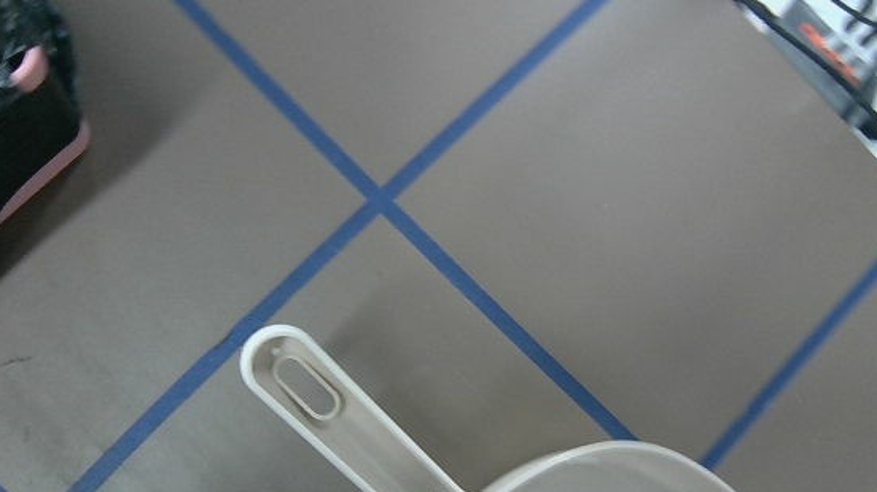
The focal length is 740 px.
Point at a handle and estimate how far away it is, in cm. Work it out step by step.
Location: (284, 363)
Opposite edges: (327, 458), (377, 407)
Apparent size = sqrt((377 - 327)^2 + (458 - 407)^2) = 71 px
Actual size ≈ 3.7 cm
Depth = focal length * actual size / apparent size = 740 * 3.7 / 71 = 38.6 cm
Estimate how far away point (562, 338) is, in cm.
41.5
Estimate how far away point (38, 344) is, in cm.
37.3
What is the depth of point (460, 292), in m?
0.408
